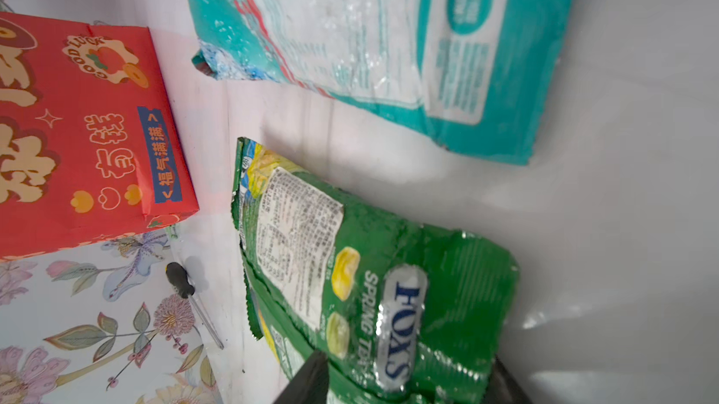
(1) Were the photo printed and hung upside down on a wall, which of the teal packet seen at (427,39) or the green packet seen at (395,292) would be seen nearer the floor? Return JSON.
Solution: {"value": "the teal packet"}
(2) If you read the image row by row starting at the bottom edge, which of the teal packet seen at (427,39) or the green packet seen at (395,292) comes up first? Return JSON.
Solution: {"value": "the green packet"}
